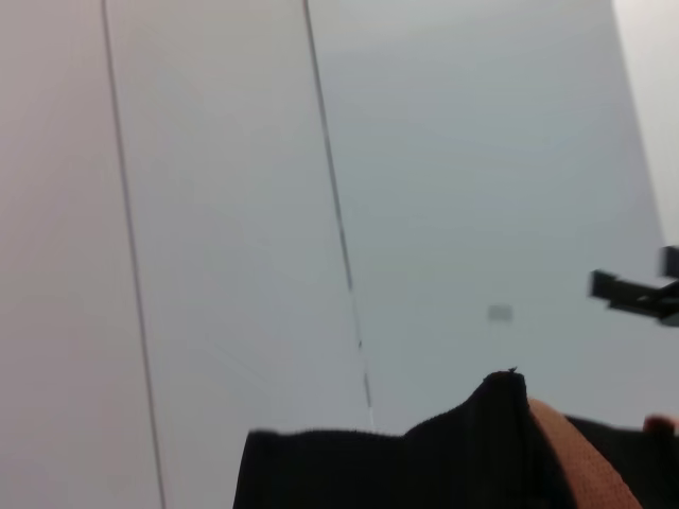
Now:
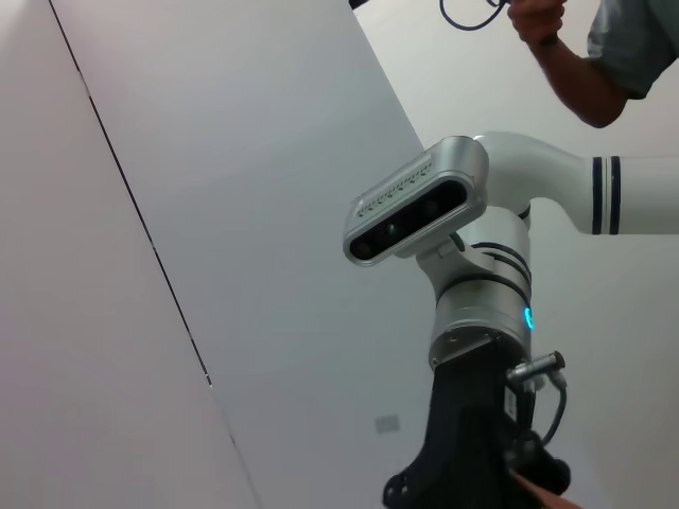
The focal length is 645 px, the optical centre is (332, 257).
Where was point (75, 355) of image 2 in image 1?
[233, 173]
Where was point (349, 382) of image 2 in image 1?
[473, 265]
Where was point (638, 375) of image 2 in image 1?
out of view
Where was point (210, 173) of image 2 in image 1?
[388, 33]
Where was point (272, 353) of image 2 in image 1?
[405, 222]
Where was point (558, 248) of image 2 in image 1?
out of view
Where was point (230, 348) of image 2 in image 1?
[368, 208]
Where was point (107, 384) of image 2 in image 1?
[255, 207]
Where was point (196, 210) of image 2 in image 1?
[366, 69]
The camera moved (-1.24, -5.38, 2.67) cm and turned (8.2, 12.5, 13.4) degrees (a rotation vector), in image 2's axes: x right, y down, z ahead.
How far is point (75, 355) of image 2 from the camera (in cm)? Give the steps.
Match in image 1: (233, 173)
Lens distortion: small
With the camera's turn undone = (233, 173) rotated by (-8.2, -12.5, -13.4) degrees = (76, 307)
Disparity in y = 307 − 355 = -48 px
Pixels from centre = 307 − 257 = 50 px
Depth = (focal length × move down − pixels from centre × move ahead) / disparity = (645 × (-5.38) − 50 × 2.67) / (-48) = (-3470.1 − 133.5) / (-48) = -3603.6 / (-48) = 75.1 cm
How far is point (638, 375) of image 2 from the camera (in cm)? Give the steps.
Match in image 1: out of view, so can't triangulate
Depth ≈ 146.0 cm
